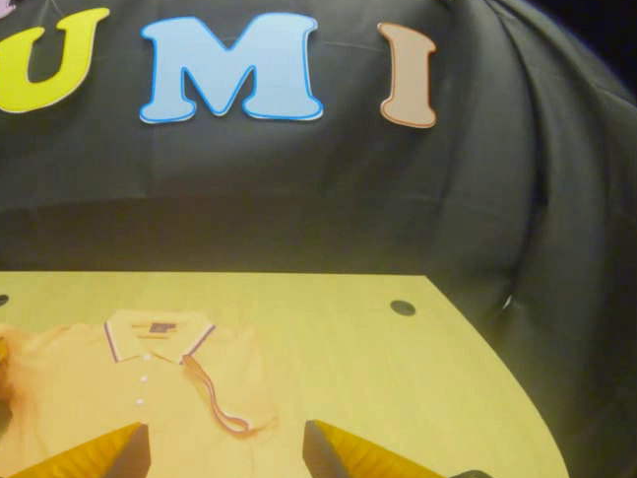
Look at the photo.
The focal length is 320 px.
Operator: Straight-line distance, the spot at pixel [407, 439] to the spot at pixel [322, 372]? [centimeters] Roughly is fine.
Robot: 16 centimeters
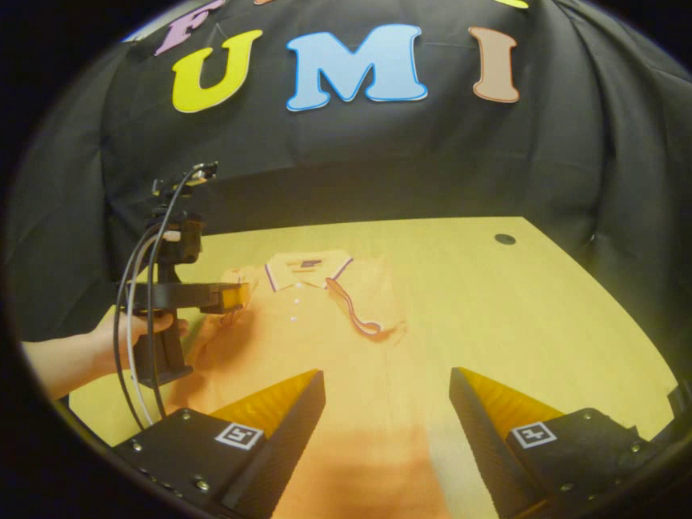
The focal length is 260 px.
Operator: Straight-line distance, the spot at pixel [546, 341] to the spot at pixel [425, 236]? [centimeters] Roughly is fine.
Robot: 37 centimeters
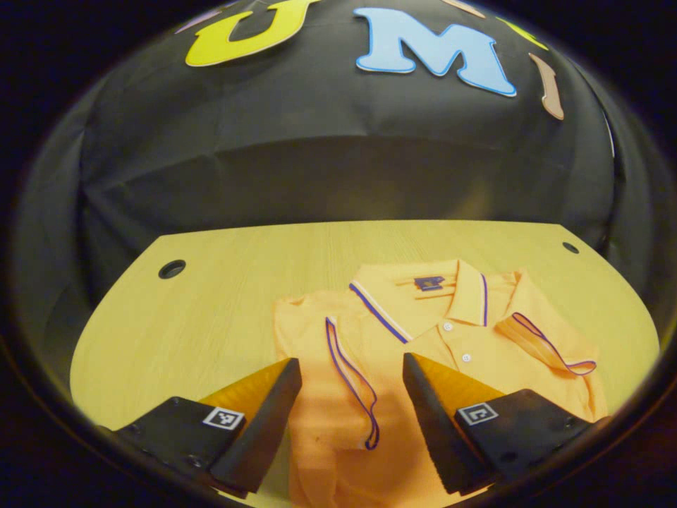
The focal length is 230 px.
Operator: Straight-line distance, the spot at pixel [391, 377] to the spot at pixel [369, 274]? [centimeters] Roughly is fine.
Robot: 15 centimeters
